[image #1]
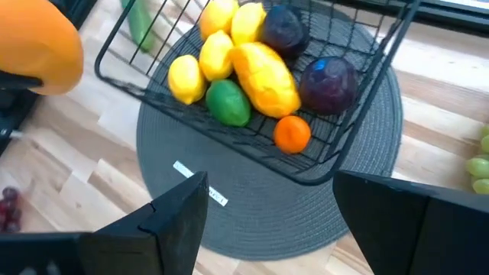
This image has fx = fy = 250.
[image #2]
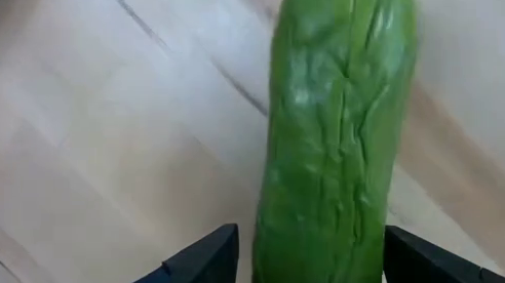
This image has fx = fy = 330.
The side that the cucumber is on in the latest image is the right.
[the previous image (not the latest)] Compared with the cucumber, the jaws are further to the right in the image.
